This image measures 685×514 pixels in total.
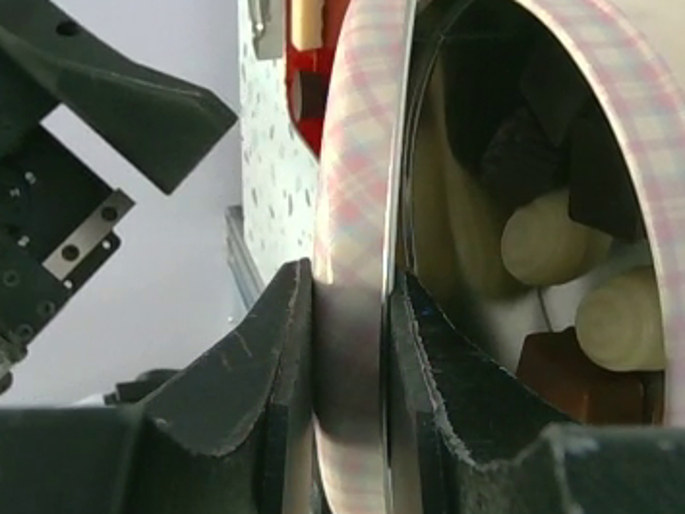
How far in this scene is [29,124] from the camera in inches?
10.34

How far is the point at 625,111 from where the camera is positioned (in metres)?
0.116

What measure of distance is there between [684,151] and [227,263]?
0.812 meters

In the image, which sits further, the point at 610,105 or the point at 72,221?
the point at 72,221

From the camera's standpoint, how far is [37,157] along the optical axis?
0.273 metres

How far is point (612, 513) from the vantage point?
0.034m

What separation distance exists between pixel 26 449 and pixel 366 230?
95 millimetres

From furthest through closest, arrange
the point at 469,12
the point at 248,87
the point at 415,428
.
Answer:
the point at 248,87, the point at 469,12, the point at 415,428

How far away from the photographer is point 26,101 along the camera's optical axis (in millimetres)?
262

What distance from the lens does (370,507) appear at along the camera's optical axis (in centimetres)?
13.9

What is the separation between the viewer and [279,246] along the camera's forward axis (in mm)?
668

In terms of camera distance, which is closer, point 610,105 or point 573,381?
point 610,105

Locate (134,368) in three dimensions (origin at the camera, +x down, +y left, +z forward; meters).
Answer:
(0.133, 0.252, 0.943)

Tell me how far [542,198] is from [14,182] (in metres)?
0.182

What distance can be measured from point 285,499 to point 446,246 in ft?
0.399

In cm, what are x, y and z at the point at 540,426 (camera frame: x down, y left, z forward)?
(1.6, -1.9, 7.6)

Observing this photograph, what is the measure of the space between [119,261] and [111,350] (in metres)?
0.122

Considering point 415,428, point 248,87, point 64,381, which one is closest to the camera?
point 415,428

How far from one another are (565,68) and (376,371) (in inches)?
4.15

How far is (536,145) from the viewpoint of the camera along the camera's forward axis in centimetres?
20.0

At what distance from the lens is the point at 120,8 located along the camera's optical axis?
721mm

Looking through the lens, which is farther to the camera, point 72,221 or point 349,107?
point 72,221

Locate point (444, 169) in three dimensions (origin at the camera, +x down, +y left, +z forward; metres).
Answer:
(-0.023, -0.026, 0.195)
